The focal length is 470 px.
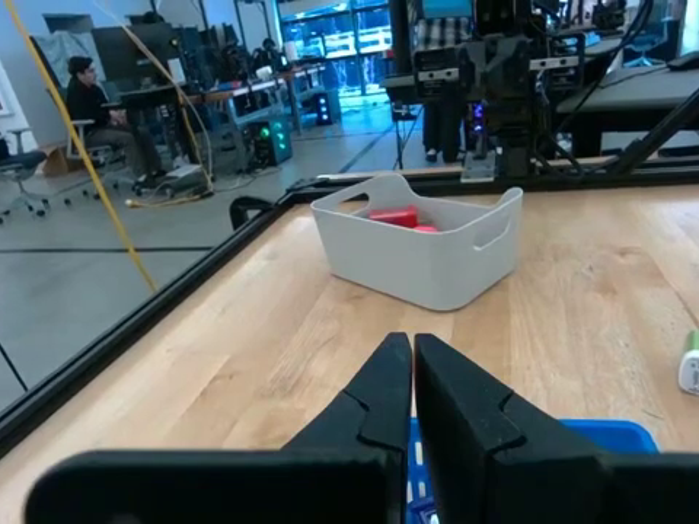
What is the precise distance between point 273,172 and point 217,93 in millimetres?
943

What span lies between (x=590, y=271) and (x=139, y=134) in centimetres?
494.8

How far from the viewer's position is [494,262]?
1.451ft

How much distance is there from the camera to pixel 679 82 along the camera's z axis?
97.2 centimetres

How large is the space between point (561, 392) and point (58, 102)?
1197mm

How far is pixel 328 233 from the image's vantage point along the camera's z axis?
19.67 inches

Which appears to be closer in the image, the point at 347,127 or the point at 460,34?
the point at 460,34

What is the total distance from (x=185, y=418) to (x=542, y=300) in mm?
317

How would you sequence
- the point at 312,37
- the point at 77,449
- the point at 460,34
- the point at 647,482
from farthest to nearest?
the point at 312,37
the point at 460,34
the point at 77,449
the point at 647,482

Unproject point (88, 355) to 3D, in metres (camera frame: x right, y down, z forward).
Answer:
(-0.236, 0.085, 0.430)

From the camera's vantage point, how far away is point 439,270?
40.6 cm

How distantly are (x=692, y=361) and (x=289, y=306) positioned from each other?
0.344 m

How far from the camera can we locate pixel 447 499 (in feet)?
0.246

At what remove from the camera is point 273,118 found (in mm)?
5001

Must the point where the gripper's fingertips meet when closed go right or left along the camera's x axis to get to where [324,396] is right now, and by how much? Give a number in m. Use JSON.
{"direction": "left", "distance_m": 0.033}

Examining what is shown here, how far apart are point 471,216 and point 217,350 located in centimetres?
29.2

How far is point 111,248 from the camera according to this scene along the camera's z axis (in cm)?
348.1

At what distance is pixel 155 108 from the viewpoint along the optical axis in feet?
15.209

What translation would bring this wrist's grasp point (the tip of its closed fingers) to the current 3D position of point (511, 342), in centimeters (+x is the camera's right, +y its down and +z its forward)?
(11.7, 4.5, 26.5)

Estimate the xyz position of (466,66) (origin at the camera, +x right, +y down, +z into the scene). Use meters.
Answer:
(0.129, -0.215, 0.513)

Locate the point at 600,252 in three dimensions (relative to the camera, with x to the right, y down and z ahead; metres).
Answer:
(0.268, -0.010, 0.491)

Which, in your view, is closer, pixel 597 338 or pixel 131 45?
pixel 597 338

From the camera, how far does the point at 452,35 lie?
107.3 cm

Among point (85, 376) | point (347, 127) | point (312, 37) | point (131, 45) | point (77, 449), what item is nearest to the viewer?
point (77, 449)

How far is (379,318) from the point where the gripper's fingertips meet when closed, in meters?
0.333

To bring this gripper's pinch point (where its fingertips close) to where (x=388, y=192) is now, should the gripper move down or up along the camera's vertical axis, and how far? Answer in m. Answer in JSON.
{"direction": "up", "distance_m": 0.105}

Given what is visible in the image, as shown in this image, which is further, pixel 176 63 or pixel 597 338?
pixel 176 63
